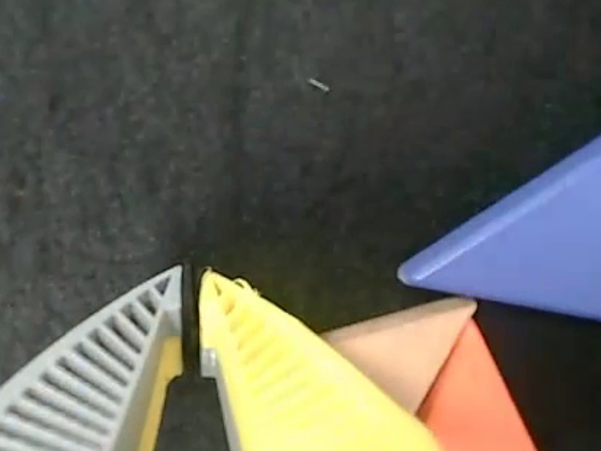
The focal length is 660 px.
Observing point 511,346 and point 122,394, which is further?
point 511,346

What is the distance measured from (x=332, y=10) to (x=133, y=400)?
0.208ft

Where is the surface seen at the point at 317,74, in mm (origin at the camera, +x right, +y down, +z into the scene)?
(3, -23, 101)

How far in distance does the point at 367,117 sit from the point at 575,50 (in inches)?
1.25

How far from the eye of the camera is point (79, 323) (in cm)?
10.7

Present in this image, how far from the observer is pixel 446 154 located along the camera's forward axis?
0.10 m

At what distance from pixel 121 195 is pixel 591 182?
0.228 feet

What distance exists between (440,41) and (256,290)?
4.8cm

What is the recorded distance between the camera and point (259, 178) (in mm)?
104

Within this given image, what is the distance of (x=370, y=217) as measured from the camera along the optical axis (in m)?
0.11

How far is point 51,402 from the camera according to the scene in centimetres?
8.8

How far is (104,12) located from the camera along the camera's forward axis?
0.10 meters

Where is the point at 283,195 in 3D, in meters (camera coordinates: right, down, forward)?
(-0.003, -0.005, 0.105)

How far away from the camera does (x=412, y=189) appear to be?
0.11 metres

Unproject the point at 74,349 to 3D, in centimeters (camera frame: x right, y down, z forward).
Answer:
(-3.3, 1.8, 9.6)

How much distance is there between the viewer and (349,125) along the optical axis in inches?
4.05

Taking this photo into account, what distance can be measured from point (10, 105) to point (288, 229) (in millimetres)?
48

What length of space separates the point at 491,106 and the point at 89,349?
7.1cm

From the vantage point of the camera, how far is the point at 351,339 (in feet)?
0.35
